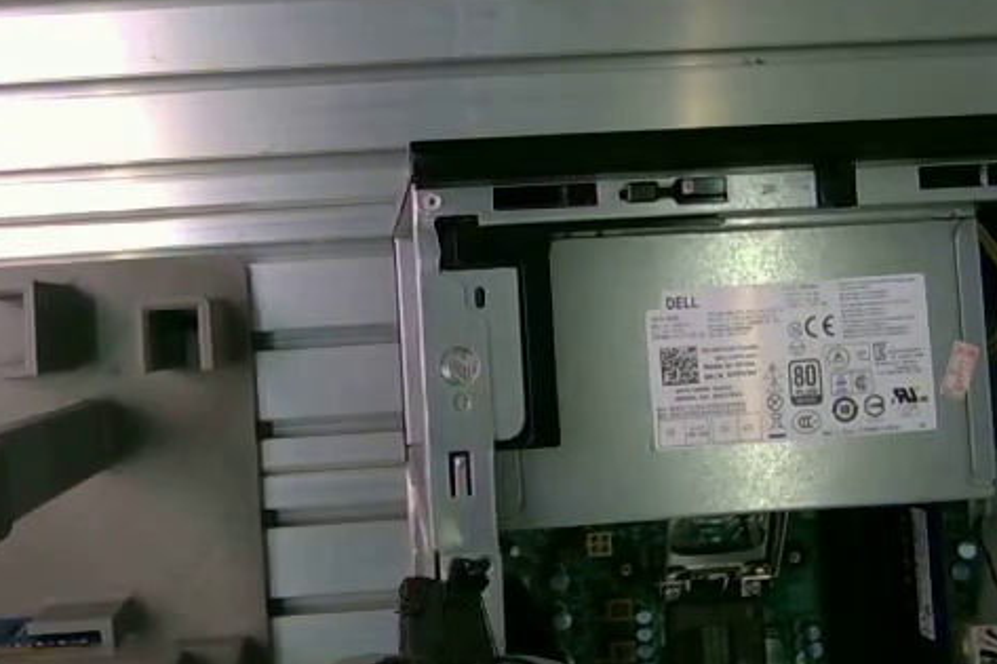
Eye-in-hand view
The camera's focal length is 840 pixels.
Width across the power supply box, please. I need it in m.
0.076 metres

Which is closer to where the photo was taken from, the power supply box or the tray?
the power supply box

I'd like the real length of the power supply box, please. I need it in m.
0.112 metres

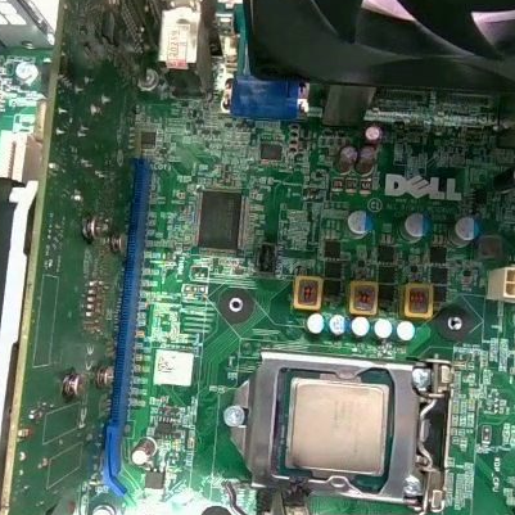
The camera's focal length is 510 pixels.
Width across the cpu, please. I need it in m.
0.031 metres

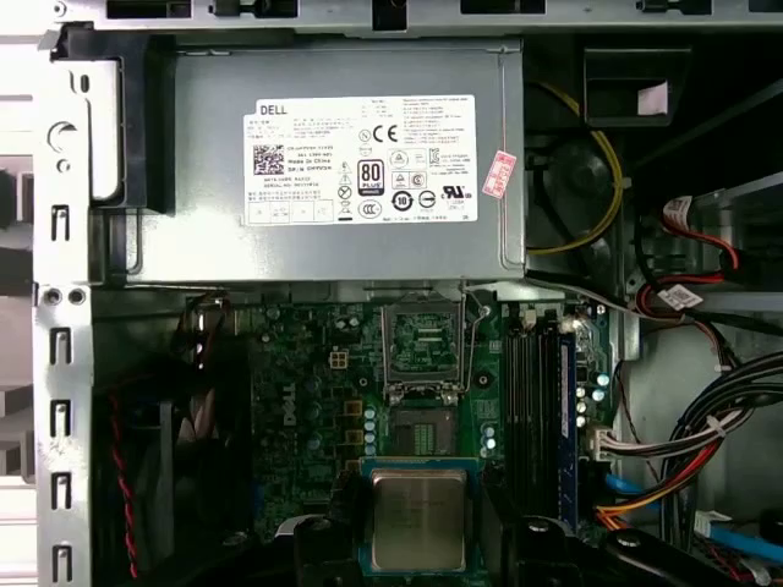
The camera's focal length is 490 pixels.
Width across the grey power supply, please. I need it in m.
0.106 metres

